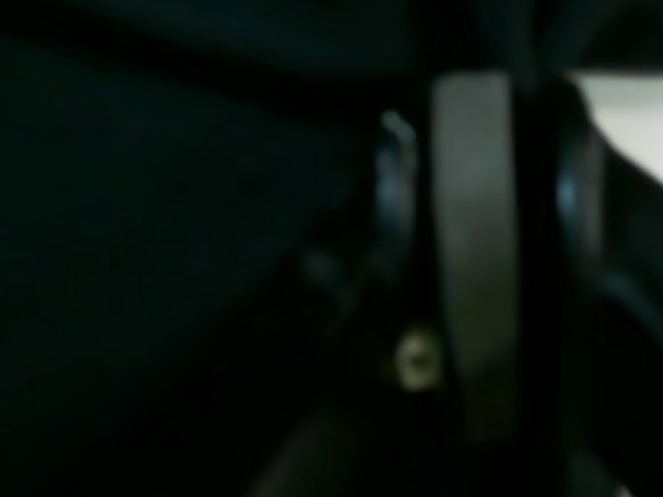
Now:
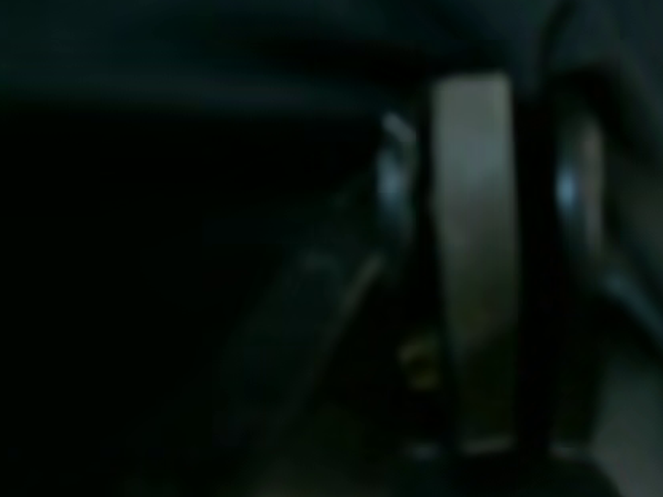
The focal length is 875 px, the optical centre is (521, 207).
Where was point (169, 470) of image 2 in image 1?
on the gripper
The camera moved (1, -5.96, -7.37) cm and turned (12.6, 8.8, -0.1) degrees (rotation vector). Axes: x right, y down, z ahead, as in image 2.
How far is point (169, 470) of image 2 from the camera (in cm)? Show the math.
Match in image 1: it moves with the camera, so can't triangulate
Depth ≈ 6.1 cm
